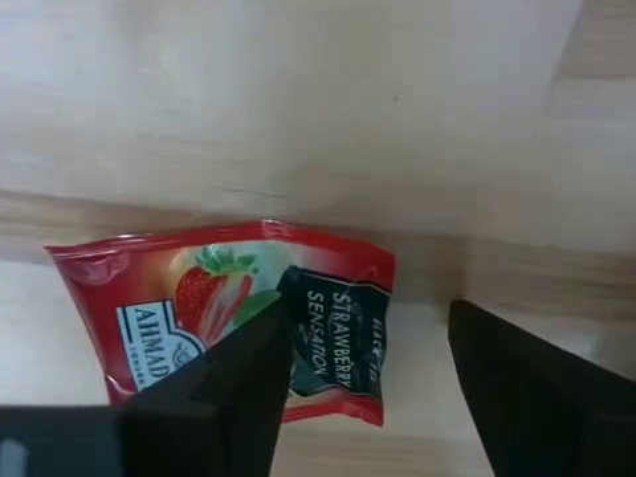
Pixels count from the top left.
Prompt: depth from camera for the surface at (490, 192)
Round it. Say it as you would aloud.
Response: three inches

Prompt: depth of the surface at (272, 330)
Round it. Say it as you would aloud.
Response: three inches

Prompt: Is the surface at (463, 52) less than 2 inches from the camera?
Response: no

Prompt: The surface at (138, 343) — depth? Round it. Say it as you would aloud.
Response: four inches

